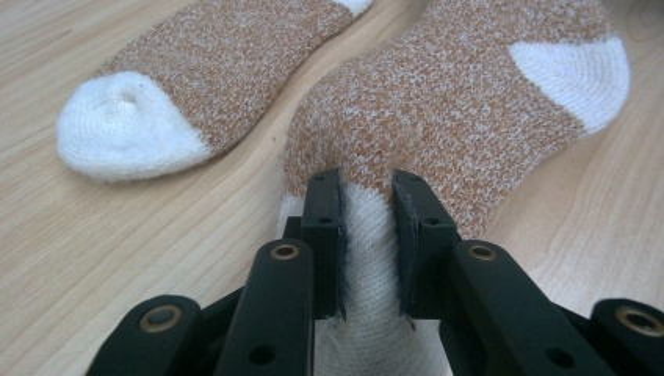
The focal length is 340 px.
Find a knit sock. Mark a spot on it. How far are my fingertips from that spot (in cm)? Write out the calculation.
Where the fingertips would meet: at (361, 210), depth ≈ 11.4 cm
Knit sock: at (473, 96), depth ≈ 13.9 cm
Forward = object depth - fingertip depth = 13.9 - 11.4 = 2.5 cm
Right of the fingertips ≈ 4.9 cm
Down from the fingertips ≈ -4.5 cm
Straight-line distance = √(forward² + right² + down²) = √(2.5² + 4.9² + (-4.5)²) = 7.1 cm
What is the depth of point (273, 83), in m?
0.177
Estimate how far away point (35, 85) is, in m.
0.193
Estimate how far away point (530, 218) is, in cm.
14.7
